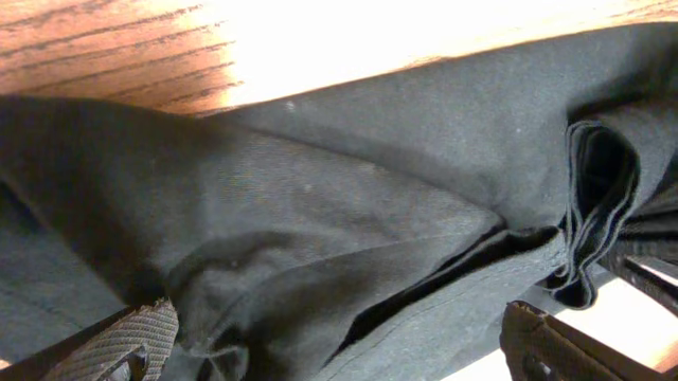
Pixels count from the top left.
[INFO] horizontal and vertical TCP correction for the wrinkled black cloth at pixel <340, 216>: right by 0.1 cm, up by 0.7 cm
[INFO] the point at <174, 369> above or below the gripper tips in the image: below
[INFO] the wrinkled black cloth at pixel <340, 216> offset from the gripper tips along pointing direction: 4.0 cm
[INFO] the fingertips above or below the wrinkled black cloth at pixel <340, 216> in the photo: below
